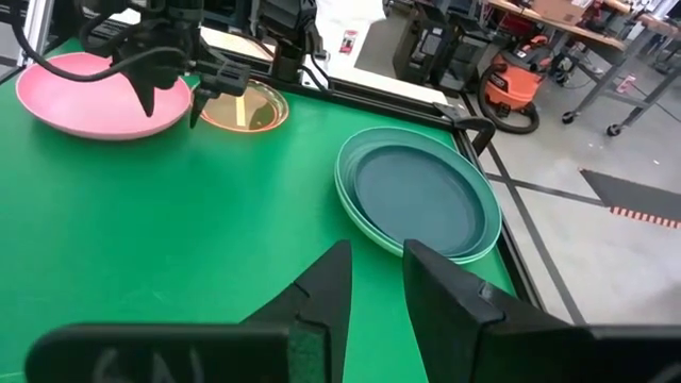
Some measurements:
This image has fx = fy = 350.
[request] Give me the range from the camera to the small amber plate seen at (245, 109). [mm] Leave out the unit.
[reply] 571
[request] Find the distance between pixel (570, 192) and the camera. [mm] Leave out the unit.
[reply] 2438
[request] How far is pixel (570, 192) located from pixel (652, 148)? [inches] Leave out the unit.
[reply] 76.2
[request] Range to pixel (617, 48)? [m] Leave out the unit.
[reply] 3.011
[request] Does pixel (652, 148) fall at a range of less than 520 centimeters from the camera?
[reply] yes
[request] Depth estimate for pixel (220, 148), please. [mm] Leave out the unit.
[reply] 495
